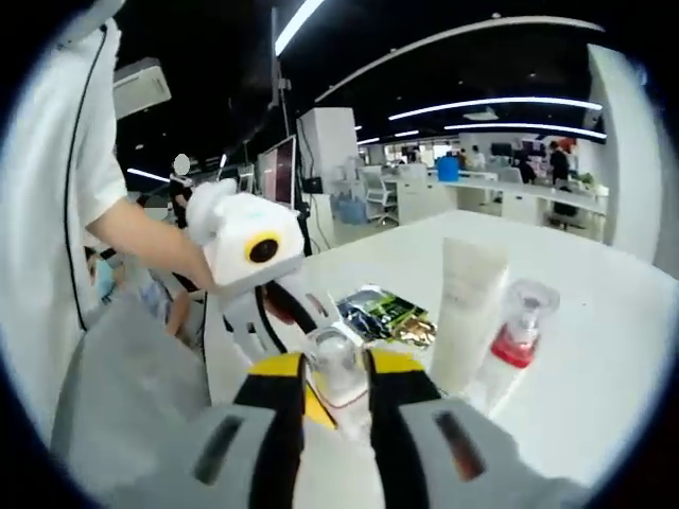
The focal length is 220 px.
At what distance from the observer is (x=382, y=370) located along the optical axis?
0.090m

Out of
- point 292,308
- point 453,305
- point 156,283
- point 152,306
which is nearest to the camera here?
point 453,305

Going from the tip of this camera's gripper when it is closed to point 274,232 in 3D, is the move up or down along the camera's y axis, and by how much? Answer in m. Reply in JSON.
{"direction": "up", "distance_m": 0.068}

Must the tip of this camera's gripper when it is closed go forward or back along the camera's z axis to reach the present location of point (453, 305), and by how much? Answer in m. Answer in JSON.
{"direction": "forward", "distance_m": 0.026}

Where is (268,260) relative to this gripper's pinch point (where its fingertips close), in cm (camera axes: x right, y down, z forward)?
(-5.9, -5.0, 2.4)

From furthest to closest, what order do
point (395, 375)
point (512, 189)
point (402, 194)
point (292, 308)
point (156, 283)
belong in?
point (402, 194) → point (512, 189) → point (156, 283) → point (292, 308) → point (395, 375)

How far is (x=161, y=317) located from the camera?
22.65 inches

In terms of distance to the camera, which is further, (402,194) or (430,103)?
(430,103)

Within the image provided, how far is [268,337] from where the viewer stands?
5.95 inches

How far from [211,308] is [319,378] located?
0.444m

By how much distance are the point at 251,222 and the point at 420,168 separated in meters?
3.147

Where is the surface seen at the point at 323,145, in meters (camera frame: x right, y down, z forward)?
(-0.292, -2.192, 4.181)

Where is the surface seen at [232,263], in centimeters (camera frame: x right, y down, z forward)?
(-7.0, 0.7, 13.8)

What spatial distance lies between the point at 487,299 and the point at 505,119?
5631 mm

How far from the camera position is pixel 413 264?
0.533 m

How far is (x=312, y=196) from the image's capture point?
217.3cm

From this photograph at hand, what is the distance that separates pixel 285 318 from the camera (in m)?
0.201

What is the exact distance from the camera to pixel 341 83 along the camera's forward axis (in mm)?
3058

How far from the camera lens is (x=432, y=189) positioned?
251.3 cm

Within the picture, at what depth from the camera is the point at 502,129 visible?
332.8 centimetres

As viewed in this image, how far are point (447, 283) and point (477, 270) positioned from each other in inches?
1.24

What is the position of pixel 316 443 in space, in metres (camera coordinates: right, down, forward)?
(-0.021, 0.198, 0.166)

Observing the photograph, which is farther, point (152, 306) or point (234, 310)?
point (152, 306)

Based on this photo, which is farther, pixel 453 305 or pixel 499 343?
pixel 453 305

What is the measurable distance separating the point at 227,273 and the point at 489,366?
0.201 m

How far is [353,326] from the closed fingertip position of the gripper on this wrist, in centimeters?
23.1

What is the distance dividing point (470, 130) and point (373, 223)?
3.509 m
